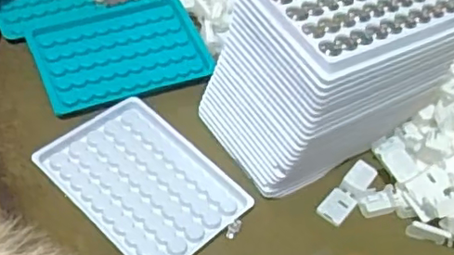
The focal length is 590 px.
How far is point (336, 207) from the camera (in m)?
0.420
